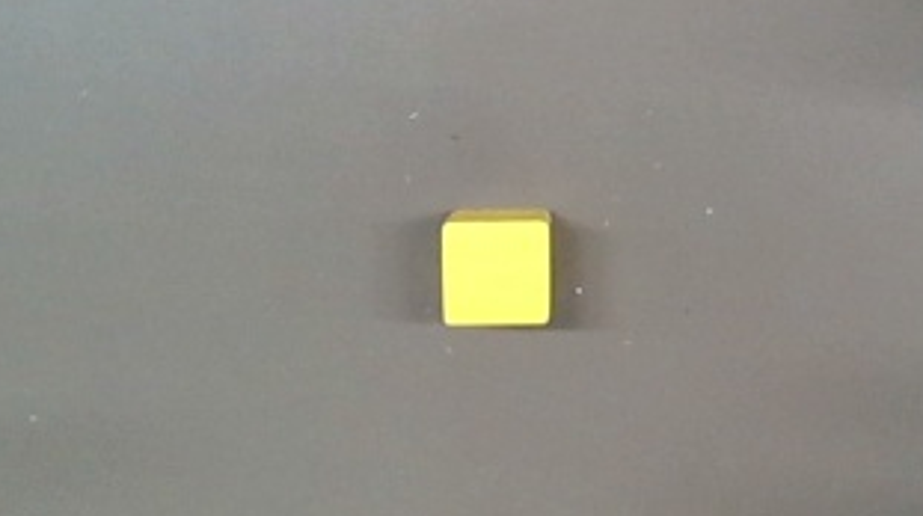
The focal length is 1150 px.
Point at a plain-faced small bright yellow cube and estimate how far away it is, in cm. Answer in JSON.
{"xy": [494, 253], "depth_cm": 53.9}
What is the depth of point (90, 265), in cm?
58.2
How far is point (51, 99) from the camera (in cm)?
57.1
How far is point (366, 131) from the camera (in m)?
0.577
